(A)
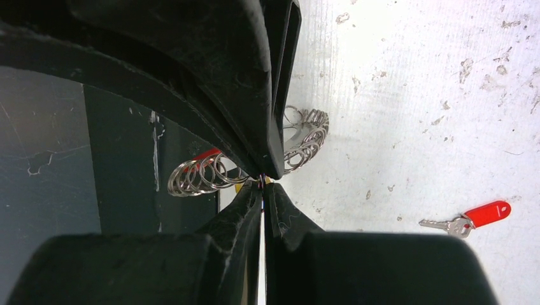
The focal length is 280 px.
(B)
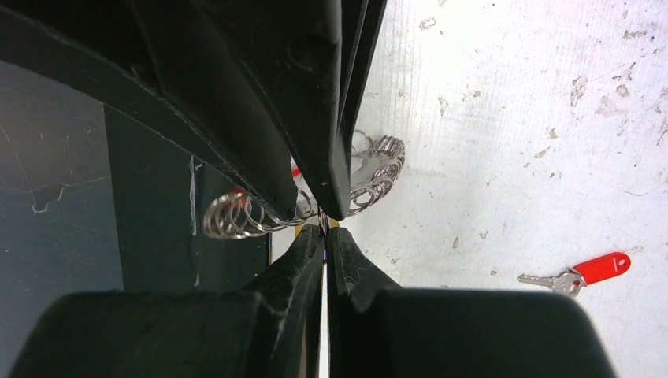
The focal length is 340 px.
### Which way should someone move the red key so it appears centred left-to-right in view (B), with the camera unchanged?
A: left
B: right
A

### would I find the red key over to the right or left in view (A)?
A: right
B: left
A

